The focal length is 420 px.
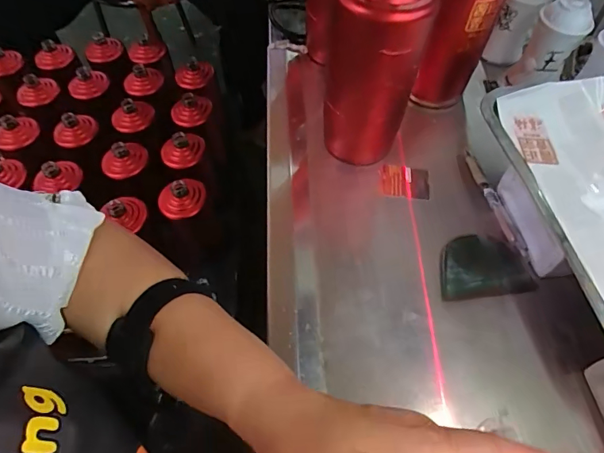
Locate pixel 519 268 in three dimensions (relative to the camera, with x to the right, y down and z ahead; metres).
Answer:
(0.193, 0.038, 0.376)

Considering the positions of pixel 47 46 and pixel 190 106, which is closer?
pixel 190 106

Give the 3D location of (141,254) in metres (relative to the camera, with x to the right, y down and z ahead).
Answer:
(-0.123, 0.022, 0.324)

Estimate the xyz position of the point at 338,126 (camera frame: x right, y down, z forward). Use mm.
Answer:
(35, -98, 411)

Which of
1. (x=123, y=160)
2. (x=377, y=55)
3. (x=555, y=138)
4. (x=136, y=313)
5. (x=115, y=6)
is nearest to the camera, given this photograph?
(x=136, y=313)

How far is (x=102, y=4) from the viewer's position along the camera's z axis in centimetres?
111.0

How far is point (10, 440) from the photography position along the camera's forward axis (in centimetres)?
18.6

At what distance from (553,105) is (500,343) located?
0.797 ft

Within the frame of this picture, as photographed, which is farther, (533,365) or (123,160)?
(123,160)

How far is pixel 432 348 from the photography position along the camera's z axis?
0.338m

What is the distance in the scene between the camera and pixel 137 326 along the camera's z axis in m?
0.282

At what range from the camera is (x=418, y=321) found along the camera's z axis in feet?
1.151

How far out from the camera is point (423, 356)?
0.336 metres

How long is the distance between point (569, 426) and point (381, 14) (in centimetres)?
34.1

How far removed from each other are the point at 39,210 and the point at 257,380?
0.184m

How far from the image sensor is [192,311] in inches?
10.97

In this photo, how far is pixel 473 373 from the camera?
34.2cm

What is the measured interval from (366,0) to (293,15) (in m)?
0.280

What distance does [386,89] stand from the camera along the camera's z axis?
368 millimetres

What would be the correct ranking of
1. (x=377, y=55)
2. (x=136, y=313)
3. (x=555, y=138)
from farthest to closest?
(x=555, y=138) > (x=377, y=55) > (x=136, y=313)

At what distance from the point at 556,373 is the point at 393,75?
0.904 ft

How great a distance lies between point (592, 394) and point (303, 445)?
0.256 metres

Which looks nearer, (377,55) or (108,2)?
(377,55)
